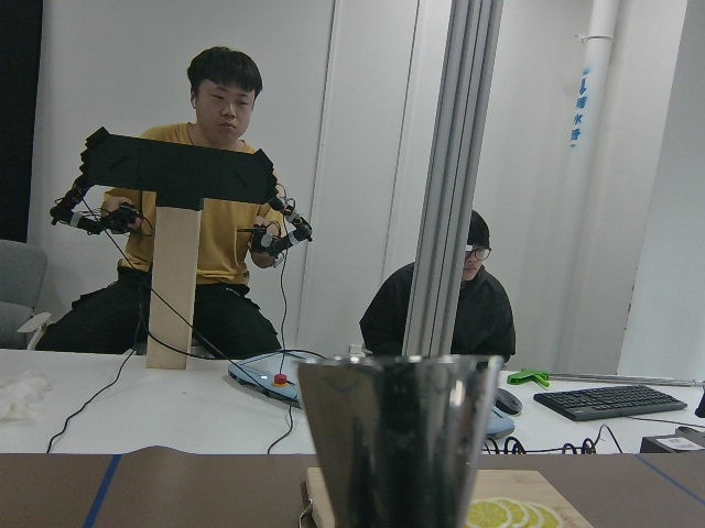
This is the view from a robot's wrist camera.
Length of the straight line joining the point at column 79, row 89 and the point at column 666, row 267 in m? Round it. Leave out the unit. 2.8
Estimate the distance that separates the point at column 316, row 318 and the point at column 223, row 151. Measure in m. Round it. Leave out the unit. 1.6
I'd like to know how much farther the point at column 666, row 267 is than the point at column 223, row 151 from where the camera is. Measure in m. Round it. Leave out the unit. 1.2
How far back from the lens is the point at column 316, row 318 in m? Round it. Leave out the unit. 2.7
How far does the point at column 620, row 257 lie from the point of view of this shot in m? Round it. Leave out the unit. 2.4
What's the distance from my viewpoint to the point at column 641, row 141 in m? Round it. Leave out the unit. 2.4
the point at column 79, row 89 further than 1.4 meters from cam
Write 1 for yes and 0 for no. 1
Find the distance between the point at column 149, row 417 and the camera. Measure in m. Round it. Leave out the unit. 1.0
